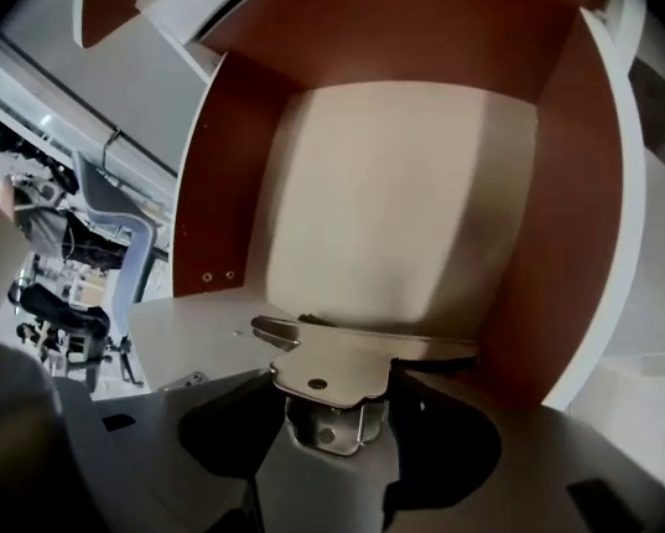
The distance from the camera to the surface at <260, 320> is 4.5 inches.
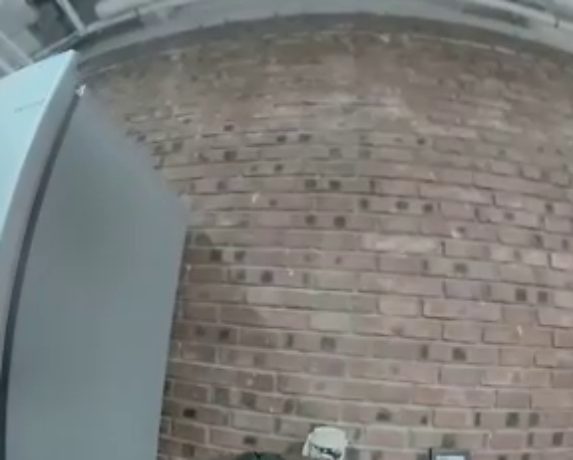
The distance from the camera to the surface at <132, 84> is 48.6 inches.
